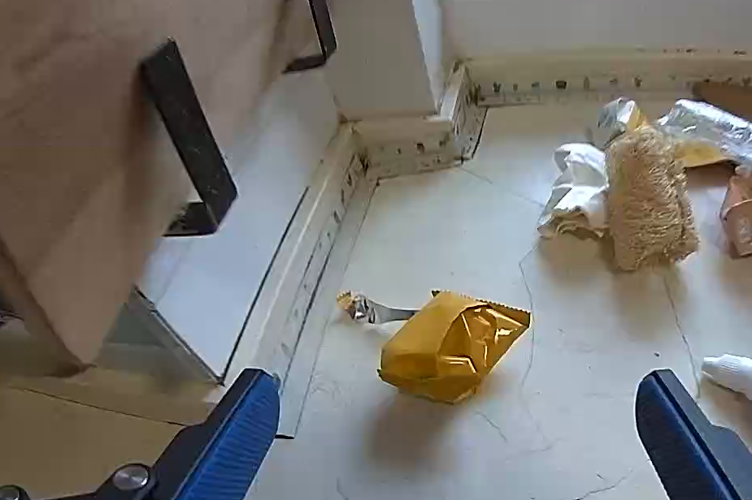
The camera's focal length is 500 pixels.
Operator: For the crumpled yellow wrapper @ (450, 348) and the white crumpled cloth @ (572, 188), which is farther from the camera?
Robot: The white crumpled cloth.
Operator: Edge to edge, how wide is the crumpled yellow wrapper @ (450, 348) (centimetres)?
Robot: About 6.6 centimetres, judging by the image.
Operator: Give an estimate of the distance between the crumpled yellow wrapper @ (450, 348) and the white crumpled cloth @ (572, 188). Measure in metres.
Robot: It's about 0.145 metres.
